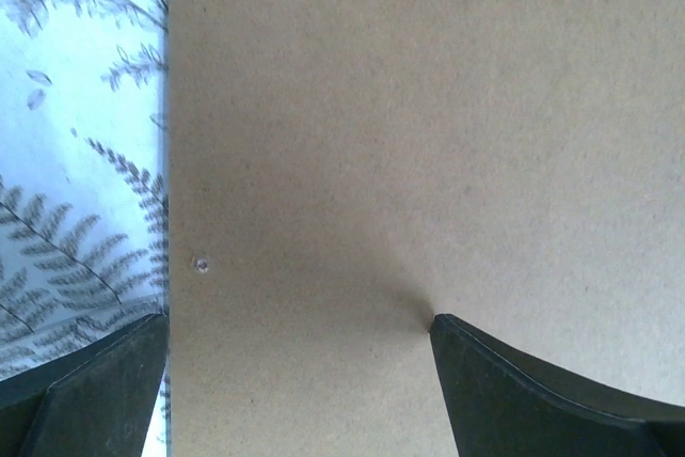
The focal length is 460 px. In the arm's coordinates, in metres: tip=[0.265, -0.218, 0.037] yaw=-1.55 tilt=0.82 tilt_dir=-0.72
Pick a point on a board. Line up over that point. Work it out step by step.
Board: at (450, 160)
Going straight down, the gripper lands at: (280, 307)
Gap right in the image: about 0.056 m
Gap up in the image: about 0.048 m
Image right, in the arm's axes = (cos(yaw), sin(yaw)) = (cos(-1.55), sin(-1.55)) = (0.021, -1.000)
Image up, in the arm's axes = (-sin(yaw), cos(yaw)) = (1.000, 0.021)
Move = gap right * image right + gap up * image up = 0.056 * (0.021, -1.000) + 0.048 * (1.000, 0.021) = (0.049, -0.055) m
Target = tip + move = (0.265, -0.218) + (0.049, -0.055) = (0.314, -0.273) m
Distance to move = sqrt(0.049^2 + (-0.055)^2) = 0.074 m
Lined up already (within 0.02 m)? 0.074 >= 0.02, so no
